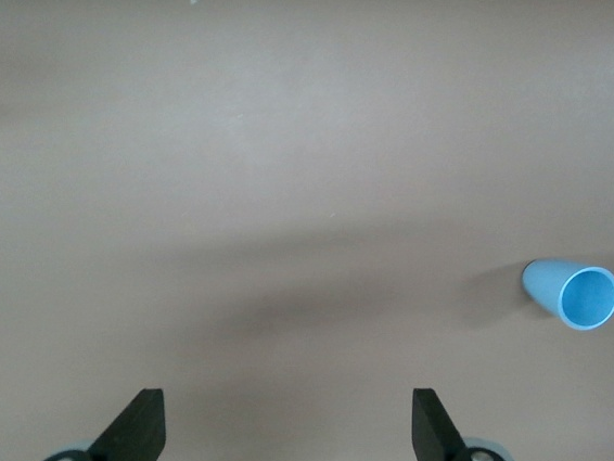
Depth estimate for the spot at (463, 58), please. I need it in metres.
It's roughly 0.536m from the lens.
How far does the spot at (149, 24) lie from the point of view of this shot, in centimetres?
Estimated at 50.9cm.
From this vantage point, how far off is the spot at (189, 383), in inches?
Somewhere near 23.4in.
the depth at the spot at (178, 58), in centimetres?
Depth: 51.7cm.
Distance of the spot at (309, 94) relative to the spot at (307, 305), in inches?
Looks like 11.0in.
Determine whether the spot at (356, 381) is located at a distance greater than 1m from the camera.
no
